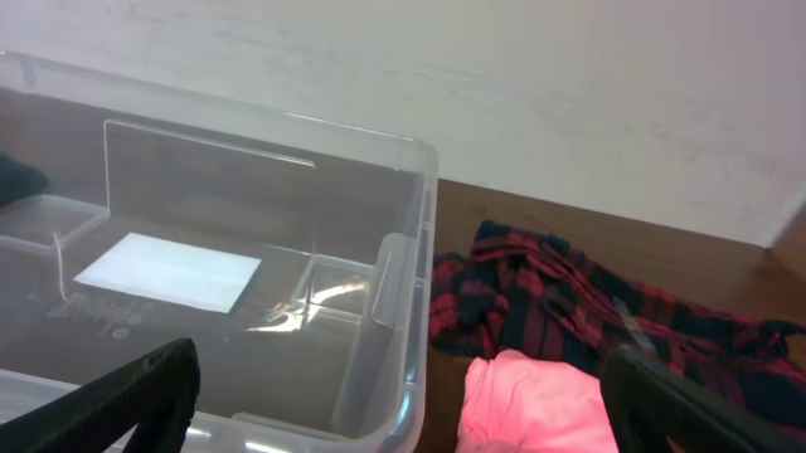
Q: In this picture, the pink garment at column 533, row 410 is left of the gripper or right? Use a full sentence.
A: Compared with the jaws, the pink garment is off to the right.
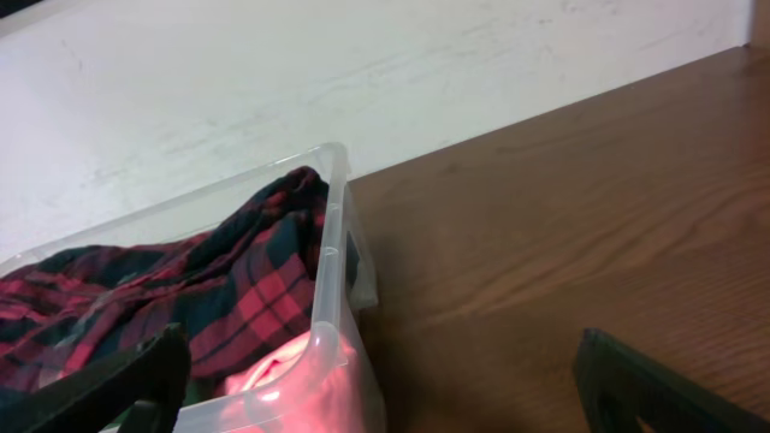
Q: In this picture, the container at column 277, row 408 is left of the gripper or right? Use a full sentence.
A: Compared with the jaws, the container is off to the left.
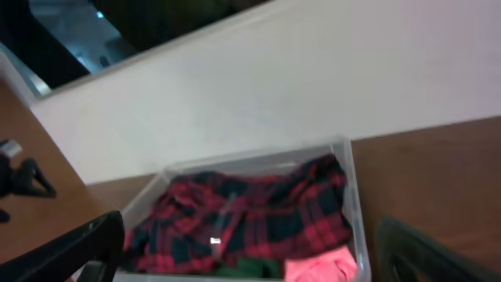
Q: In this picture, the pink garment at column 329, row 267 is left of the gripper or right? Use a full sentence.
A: Compared with the jaws, the pink garment is off to the right.
